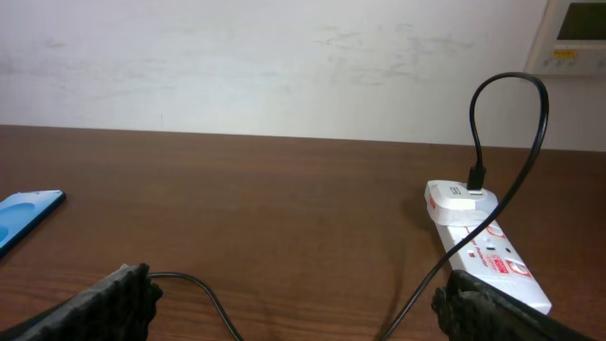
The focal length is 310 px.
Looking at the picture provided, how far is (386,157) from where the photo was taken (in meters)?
0.555

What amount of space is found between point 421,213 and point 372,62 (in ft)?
0.941

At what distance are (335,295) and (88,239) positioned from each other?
295 millimetres

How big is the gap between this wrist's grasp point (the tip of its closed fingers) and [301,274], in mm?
235

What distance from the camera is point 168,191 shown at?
17.83 inches

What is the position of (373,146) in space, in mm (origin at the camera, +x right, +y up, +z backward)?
(142, 45, -596)

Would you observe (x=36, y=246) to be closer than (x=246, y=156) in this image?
Yes

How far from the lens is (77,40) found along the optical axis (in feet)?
1.906

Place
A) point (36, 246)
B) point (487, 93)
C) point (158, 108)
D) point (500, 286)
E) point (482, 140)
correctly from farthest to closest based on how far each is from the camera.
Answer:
1. point (158, 108)
2. point (482, 140)
3. point (487, 93)
4. point (36, 246)
5. point (500, 286)

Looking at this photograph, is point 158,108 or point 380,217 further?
point 158,108

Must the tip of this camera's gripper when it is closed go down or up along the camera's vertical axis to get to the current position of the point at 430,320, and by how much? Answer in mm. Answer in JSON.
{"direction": "down", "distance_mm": 100}

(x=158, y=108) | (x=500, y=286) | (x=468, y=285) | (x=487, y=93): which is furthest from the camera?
(x=158, y=108)

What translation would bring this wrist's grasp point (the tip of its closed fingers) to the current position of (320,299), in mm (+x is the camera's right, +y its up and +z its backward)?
(19, -89, -197)

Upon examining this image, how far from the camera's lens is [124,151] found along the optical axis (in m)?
0.572

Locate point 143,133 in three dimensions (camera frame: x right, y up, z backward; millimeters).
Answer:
(-334, 77, -651)

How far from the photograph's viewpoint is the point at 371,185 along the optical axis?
473 mm

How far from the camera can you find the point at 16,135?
0.631 m

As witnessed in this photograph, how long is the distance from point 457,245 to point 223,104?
1.601ft

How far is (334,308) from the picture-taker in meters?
0.283

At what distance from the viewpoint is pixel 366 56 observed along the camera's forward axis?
54.3 centimetres

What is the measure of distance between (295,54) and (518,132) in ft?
1.457

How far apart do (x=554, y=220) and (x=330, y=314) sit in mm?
336

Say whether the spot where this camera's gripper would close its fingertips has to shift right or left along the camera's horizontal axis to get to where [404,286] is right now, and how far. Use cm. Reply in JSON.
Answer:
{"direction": "right", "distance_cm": 10.4}

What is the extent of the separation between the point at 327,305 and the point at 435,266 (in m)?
0.112

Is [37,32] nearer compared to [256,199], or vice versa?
[256,199]

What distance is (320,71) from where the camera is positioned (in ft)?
1.851

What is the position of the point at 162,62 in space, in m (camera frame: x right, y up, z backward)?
(-0.264, 0.204, -0.586)
